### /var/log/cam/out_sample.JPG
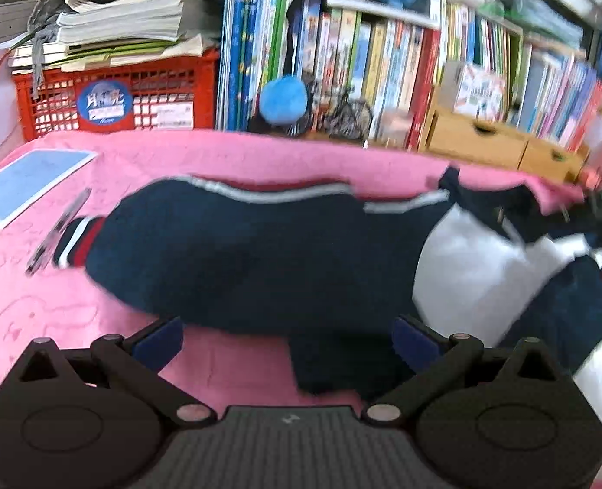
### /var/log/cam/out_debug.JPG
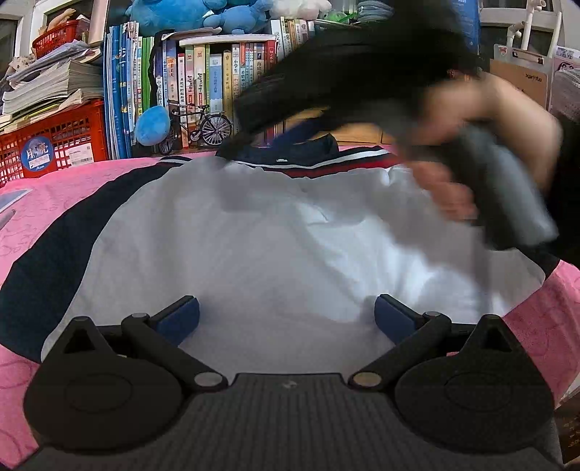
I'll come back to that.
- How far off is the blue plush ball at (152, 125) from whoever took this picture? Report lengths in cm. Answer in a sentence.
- Measured from the camera, the blue plush ball at (152, 125) is 41.3 centimetres away.
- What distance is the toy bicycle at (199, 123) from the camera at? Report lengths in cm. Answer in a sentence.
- Measured from the camera, the toy bicycle at (199, 123) is 49.5 centimetres away.
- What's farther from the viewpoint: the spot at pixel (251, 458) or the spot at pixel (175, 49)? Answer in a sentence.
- Given the spot at pixel (251, 458) and the spot at pixel (175, 49), the farther one from the lens is the spot at pixel (175, 49).
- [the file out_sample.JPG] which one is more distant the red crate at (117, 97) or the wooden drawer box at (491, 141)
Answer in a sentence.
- Between the red crate at (117, 97) and the wooden drawer box at (491, 141), the one lying at greater depth is the wooden drawer box.
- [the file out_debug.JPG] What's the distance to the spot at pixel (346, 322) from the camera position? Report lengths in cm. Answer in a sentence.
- The distance from the camera to the spot at pixel (346, 322) is 12.9 centimetres.
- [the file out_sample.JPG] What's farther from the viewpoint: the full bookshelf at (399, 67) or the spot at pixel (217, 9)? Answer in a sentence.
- Looking at the full bookshelf at (399, 67) and the spot at pixel (217, 9), the one further back is the full bookshelf at (399, 67).
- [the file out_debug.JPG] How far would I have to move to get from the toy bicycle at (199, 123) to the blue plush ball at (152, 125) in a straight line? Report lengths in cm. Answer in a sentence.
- Taking depth into account, the toy bicycle at (199, 123) and the blue plush ball at (152, 125) are 10.7 centimetres apart.
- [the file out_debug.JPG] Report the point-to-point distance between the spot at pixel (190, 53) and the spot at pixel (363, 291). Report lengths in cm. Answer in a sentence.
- The estimated distance from the spot at pixel (363, 291) to the spot at pixel (190, 53) is 53.7 centimetres.
